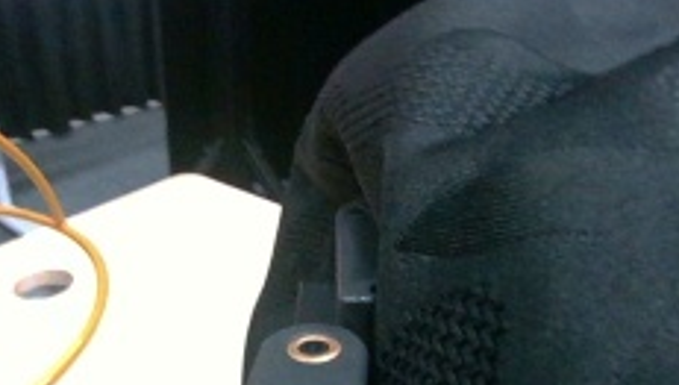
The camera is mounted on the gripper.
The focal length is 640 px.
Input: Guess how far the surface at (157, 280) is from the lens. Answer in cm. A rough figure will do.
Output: 56 centimetres
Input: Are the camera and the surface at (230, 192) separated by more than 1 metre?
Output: No
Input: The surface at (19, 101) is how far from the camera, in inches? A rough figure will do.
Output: 92 inches
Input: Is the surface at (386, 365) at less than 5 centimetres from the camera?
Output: No
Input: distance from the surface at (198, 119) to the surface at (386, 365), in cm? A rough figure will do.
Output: 170 centimetres
